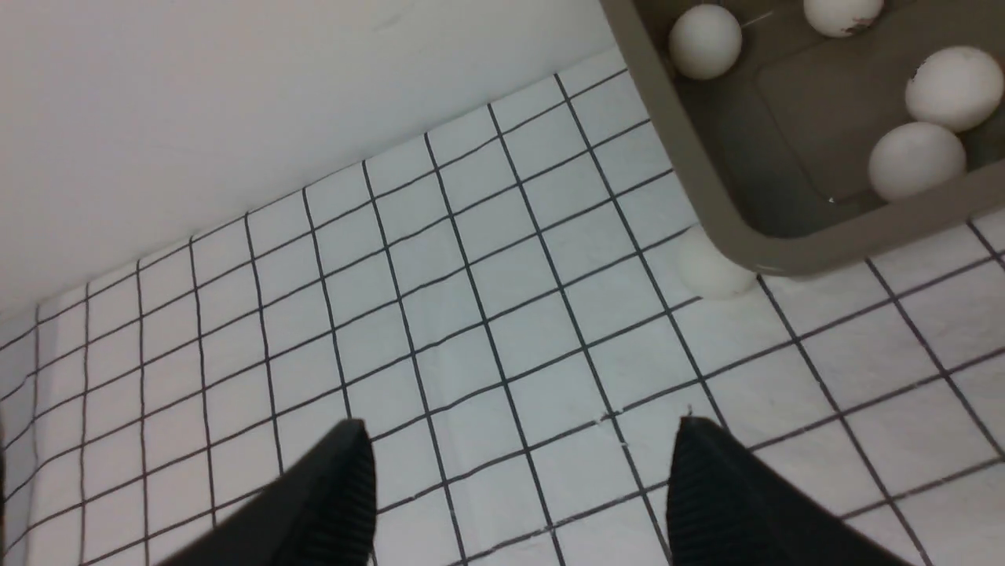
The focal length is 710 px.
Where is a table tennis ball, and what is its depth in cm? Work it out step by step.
Location: (707, 38)
Opposite edges: (669, 42), (741, 42)
Size in the image = 741 - 669 = 72 px
True size ≈ 3.9 cm
Distance from the camera = focal length * true size / size in the image = 710 * 3.9 / 72 = 38.5 cm
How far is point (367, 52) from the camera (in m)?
0.42
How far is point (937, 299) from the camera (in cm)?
32.8
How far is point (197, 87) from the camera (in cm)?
41.7
